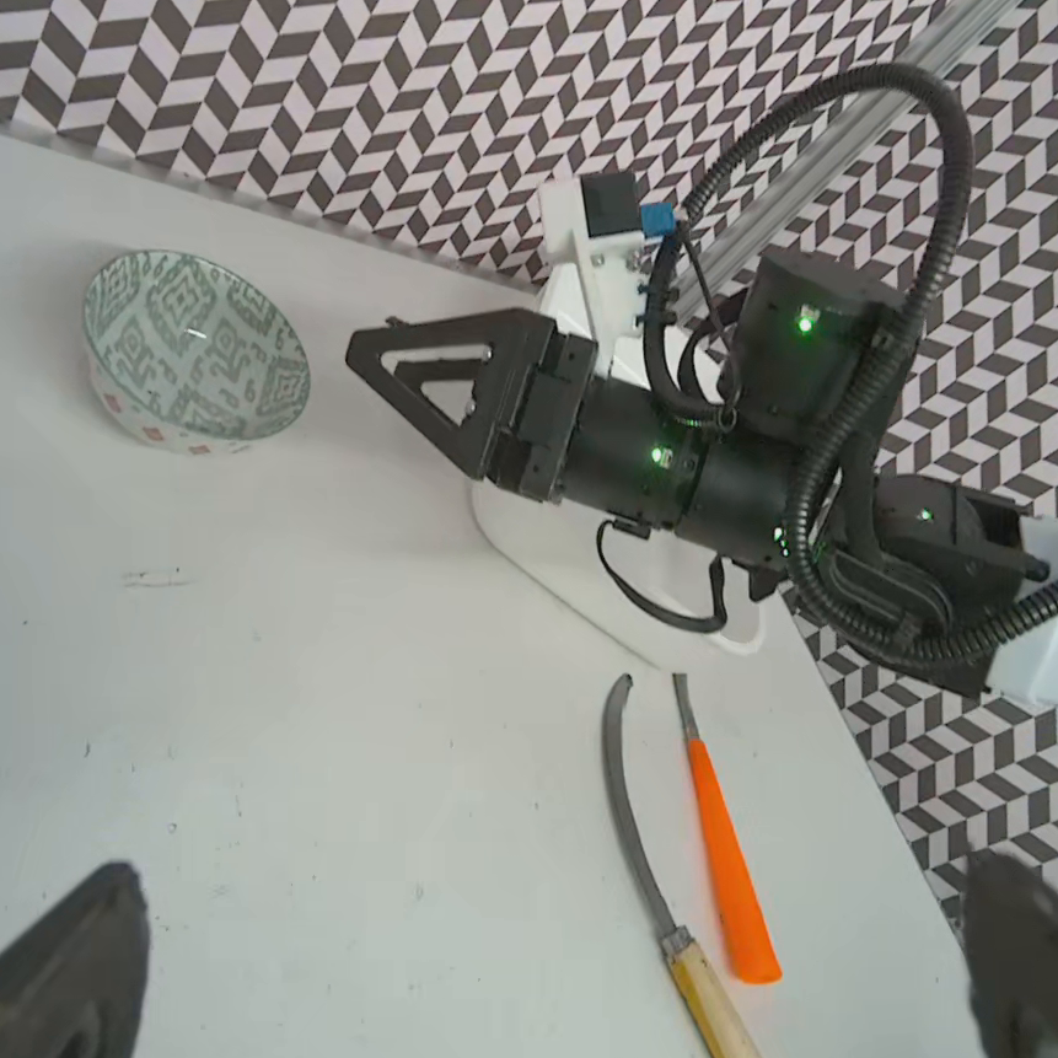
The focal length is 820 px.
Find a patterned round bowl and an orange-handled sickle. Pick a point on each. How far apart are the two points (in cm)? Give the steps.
Patterned round bowl: pixel (194, 352), depth ≈ 48.7 cm
Orange-handled sickle: pixel (752, 956), depth ≈ 50.4 cm
Gap across the image ≈ 47.7 cm
Depth gap = 50.4 - 48.7 = 1.7 cm
Distance = √(gap across the image² + depth gap²) = √(47.7² + 1.7²) = 47.7 cm
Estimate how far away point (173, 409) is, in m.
0.474
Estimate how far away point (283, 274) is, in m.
0.613
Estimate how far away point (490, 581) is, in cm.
57.0
